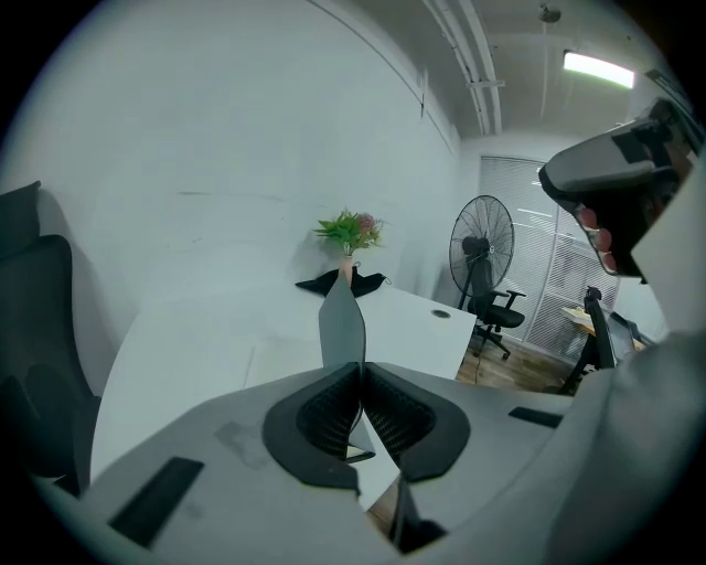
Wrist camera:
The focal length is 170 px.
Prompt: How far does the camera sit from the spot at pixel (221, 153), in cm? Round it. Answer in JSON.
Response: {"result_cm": 32}

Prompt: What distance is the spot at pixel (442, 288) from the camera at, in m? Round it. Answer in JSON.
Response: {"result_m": 2.14}

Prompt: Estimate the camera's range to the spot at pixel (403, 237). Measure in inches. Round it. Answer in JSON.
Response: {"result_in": 44}

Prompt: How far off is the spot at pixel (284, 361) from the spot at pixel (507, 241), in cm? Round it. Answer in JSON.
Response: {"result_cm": 143}

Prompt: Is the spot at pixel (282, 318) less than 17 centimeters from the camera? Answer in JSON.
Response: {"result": false}

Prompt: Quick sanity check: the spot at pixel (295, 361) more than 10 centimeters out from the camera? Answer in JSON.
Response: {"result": true}

